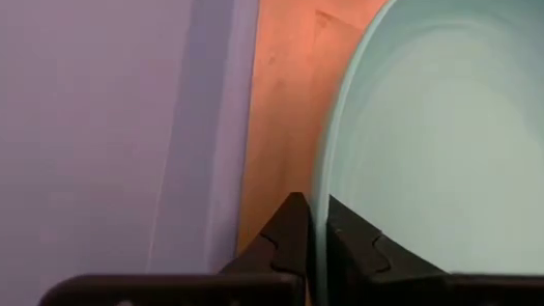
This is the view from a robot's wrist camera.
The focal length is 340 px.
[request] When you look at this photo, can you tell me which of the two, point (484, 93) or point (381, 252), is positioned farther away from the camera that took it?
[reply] point (484, 93)
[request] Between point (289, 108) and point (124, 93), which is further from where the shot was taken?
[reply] point (289, 108)
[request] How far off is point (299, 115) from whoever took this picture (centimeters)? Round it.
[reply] around 15 centimeters
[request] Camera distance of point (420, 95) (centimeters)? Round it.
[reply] around 15 centimeters
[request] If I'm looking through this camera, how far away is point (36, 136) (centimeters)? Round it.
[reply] around 10 centimeters
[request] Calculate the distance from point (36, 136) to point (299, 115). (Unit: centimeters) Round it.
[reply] around 10 centimeters
